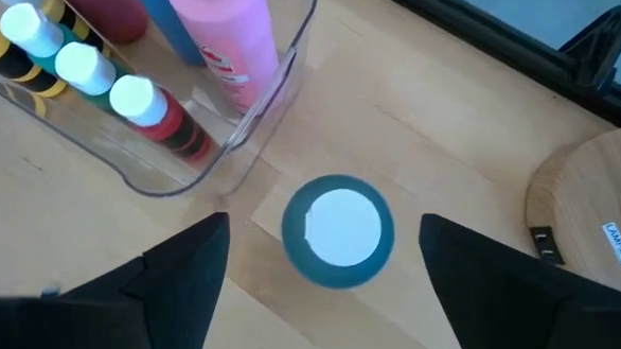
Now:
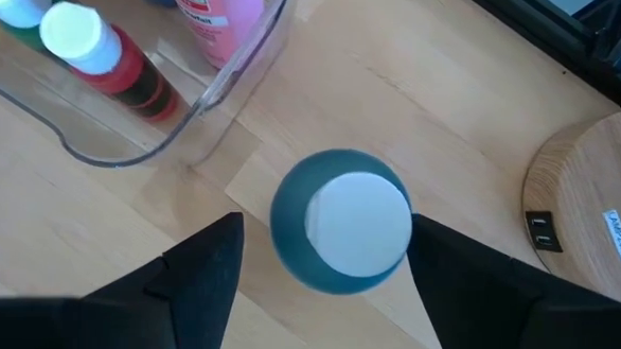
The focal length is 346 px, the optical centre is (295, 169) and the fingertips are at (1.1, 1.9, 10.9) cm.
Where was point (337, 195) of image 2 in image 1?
[325, 206]
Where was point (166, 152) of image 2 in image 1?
[202, 185]
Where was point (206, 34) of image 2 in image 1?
[231, 88]
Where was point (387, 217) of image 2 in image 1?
[362, 221]
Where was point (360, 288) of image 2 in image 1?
[353, 280]
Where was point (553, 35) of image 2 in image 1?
[540, 66]
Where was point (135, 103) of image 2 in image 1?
[176, 147]
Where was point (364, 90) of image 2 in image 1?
[370, 124]
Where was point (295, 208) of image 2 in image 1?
[296, 221]
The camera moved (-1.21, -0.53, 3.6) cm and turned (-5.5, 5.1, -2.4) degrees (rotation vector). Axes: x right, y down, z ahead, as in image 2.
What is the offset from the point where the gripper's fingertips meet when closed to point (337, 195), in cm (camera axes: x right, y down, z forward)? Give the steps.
In image 1: (325, 206)
Lens distortion: small
Corrected for the turn = (325, 206) rotated by (5.5, -5.1, 2.4) degrees = (293, 173)
Shift in x = 293 - 337 = -44 px
Pixels from centre = 293 - 295 = -2 px
Depth = (focal length * move right - pixels from centre * move ahead) / shift = (346 * (-1.21) - (-2) * 3.6) / (-44) = (-418.66 - (-7.2)) / (-44) = -411.46 / (-44) = 9.4 cm
Right of the camera = (x - centre x) * depth / focal length = (337 - 295) * 9.4 / 346 = 1.1 cm
Down from the camera = (y - centre y) * depth / focal length = (195 - 169) * 9.4 / 346 = 0.7 cm
From the fingertips = (right, down, depth) - fingertips = (1.1, 0.7, 9.4) - (1.1, 1.9, 10.9) = (0.0, -1.2, -1.5) cm
Between the fingers? maybe
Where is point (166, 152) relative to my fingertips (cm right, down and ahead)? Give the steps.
In image 1: (202, 185)
Lens distortion: small
Corrected for the turn = (202, 185) rotated by (5.5, -5.1, 2.4) degrees = (168, 147)
Shift in y = 147 - 152 = -5 px, too small to triangulate
Depth ~ 25.1 cm
Right of the camera = (x - centre x) * depth / focal length = (166 - 295) * 25.1 / 346 = -9.4 cm
Down from the camera = (y - centre y) * depth / focal length = (152 - 169) * 25.1 / 346 = -1.2 cm
From the fingertips = (right, down, depth) - fingertips = (-9.4, -1.2, 25.1) - (1.1, 1.9, 10.9) = (-10.5, -3.1, 14.2) cm
Between the fingers? no
